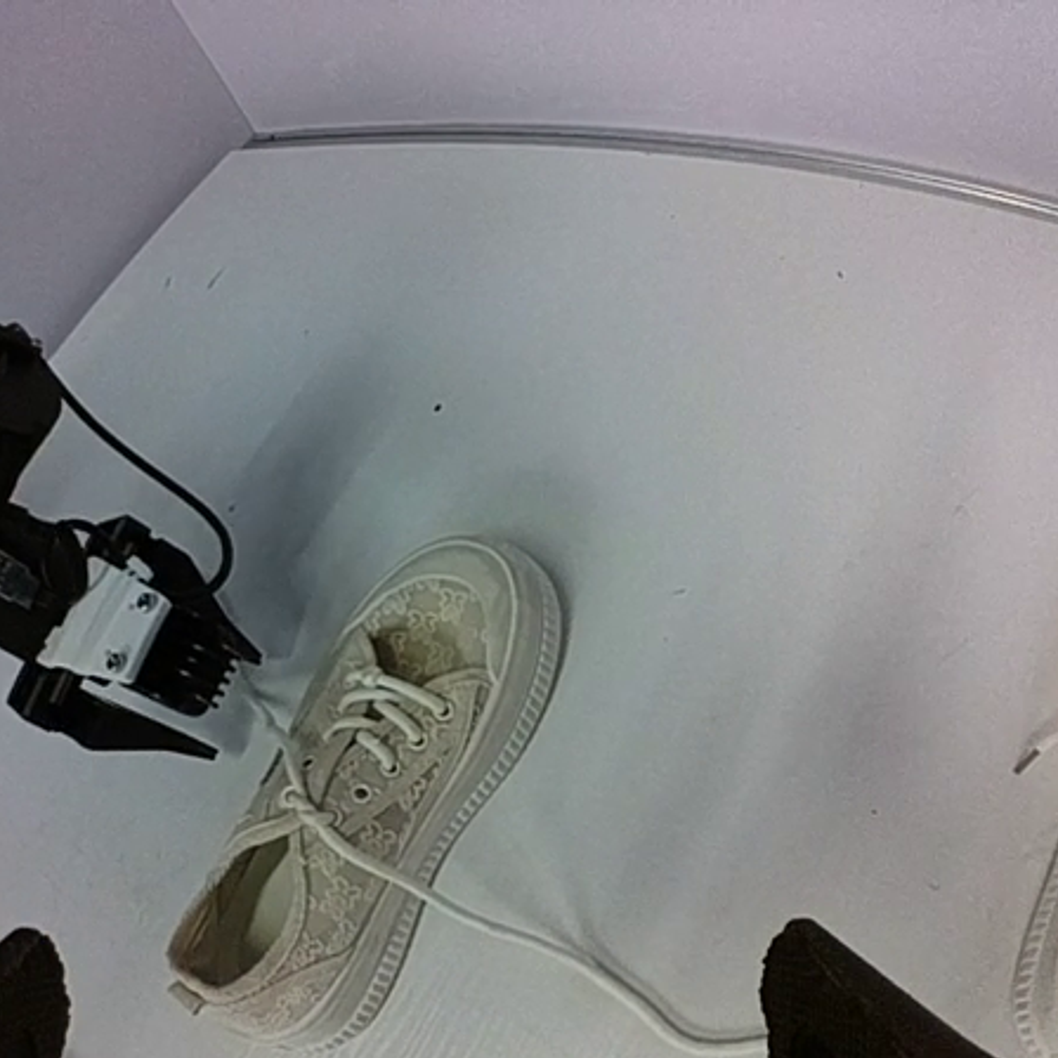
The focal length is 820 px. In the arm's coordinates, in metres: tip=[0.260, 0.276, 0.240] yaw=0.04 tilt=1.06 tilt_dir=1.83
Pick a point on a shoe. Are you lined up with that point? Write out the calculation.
Shoe: at (423, 702)
Going straight down, the gripper lands at: (645, 996)
Error right in the picture ≈ -0.071 m
Error up in the picture ≈ 0.121 m
Picture right, in the arm's axes = (cos(yaw), sin(yaw)) = (cos(0.04), sin(0.04)) = (0.999, 0.040)
Picture up, in the arm's axes = (-sin(yaw), cos(yaw)) = (-0.040, 0.999)
Move = error right × picture right + error up × picture up = -0.071 × (0.999, 0.040) + 0.121 × (-0.040, 0.999) = (-0.076, 0.118) m
Goal = tip + move = (0.260, 0.276) + (-0.076, 0.118) = (0.184, 0.394) m
Distance to move = √((-0.076)² + 0.118²) = 0.140 m
Lined up (within 0.02 m)? 0.140 ≥ 0.02, so no
